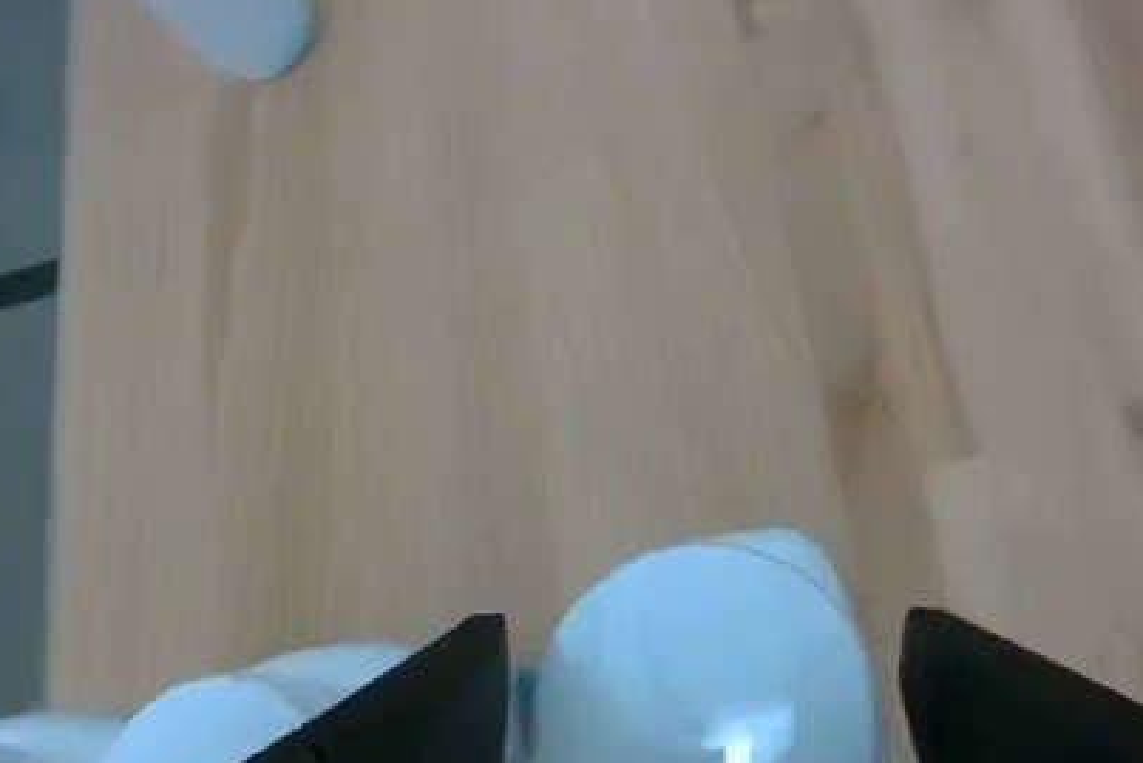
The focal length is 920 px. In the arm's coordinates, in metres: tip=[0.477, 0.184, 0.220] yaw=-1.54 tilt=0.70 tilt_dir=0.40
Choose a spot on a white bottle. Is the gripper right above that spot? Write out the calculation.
White bottle: at (713, 719)
Spot straight below the gripper: (703, 655)
Error right in the picture ~ 0.004 m
Error up in the picture ~ -0.008 m
Picture right, in the arm's axes = (cos(yaw), sin(yaw)) = (cos(-1.54), sin(-1.54)) = (0.031, -1.000)
Picture up, in the arm's axes = (-sin(yaw), cos(yaw)) = (1.000, 0.031)
Move = error right * picture right + error up * picture up = 0.004 * (0.031, -1.000) + (-0.008) * (1.000, 0.031) = (-0.008, -0.004) m
New position = tip + move = (0.477, 0.184) + (-0.008, -0.004) = (0.469, 0.180) m
Distance to move = sqrt((-0.008)**2 + (-0.004)**2) = 0.009 m
Lined up (within 0.02 m)? 0.009 < 0.02, so yes
